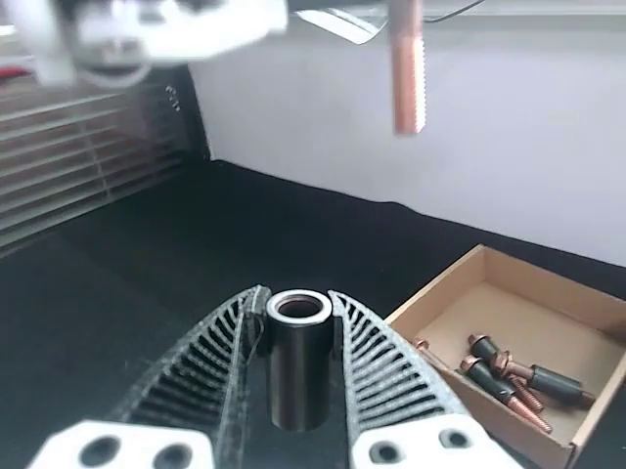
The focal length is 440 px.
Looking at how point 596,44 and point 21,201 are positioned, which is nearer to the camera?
point 596,44

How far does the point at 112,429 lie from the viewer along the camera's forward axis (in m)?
0.074

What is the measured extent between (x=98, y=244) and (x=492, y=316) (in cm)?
57.5

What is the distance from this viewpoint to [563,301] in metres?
0.403

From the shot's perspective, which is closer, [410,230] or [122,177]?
[410,230]

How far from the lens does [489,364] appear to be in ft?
1.179

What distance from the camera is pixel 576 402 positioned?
1.082 ft

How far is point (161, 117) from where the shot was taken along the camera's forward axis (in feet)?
2.770

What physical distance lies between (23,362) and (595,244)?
0.632 meters

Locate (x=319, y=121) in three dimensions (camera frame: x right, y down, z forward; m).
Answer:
(0.016, -0.163, 0.676)

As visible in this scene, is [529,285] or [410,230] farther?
[410,230]

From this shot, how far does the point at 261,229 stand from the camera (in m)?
0.664

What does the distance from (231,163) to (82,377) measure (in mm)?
565

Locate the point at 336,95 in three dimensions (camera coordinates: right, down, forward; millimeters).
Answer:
(40, -190, 634)

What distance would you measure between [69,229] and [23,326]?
0.267 meters

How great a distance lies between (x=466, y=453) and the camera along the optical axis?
73 millimetres

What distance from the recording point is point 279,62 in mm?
681

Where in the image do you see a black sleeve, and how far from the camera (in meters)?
(298, 362), 0.122 meters
